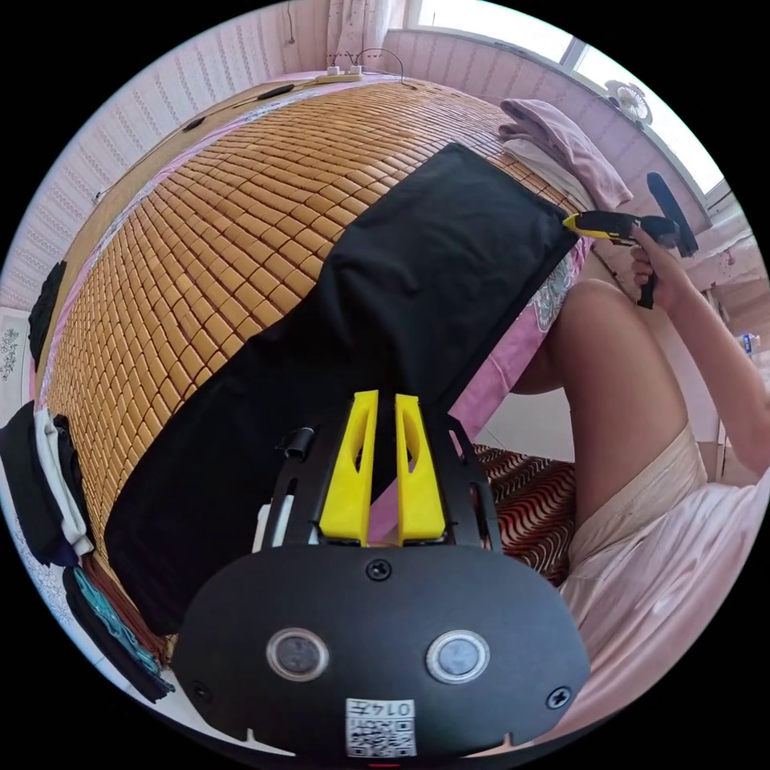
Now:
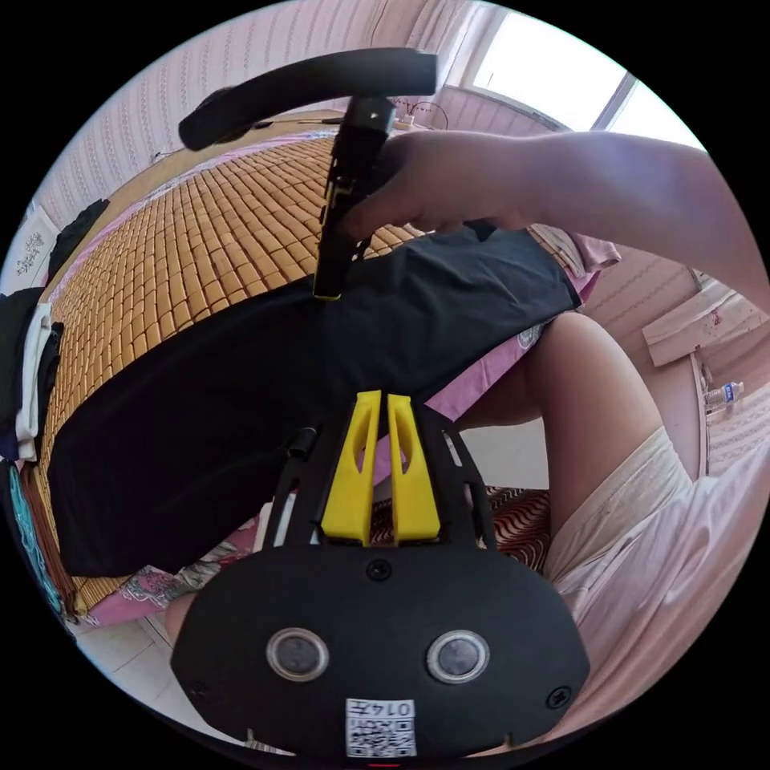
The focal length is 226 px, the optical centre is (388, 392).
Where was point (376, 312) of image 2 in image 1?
[373, 347]
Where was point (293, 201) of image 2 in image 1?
[242, 209]
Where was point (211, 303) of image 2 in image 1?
[192, 376]
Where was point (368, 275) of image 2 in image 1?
[353, 295]
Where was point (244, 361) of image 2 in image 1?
[250, 441]
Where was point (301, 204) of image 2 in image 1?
[252, 209]
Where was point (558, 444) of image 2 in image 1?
[583, 435]
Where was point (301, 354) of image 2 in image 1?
[304, 423]
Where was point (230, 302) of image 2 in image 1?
[211, 370]
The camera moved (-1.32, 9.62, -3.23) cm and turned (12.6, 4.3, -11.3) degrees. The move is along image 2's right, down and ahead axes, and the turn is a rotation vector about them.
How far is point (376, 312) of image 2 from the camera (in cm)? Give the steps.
Same point in image 1: (373, 347)
Lens distortion: small
With the camera's turn undone = (373, 347) rotated by (-12.6, -4.3, 11.3) degrees = (361, 393)
Parallax in y = 393 − 312 = 81 px
Pixels from centre = 393 − 392 = 1 px
Depth = (focal length × move down − pixels from centre × move ahead) ÷ parallax = (226 × 9.62 − 1 × (-3.23)) ÷ 81 = (2174.12 − (-3.23)) ÷ 81 = 2177.35 ÷ 81 = 26.9 cm
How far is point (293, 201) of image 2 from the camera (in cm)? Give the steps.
Same point in image 1: (242, 209)
Lens distortion: too large to triangulate
Depth by eye ≈ 33.0 cm
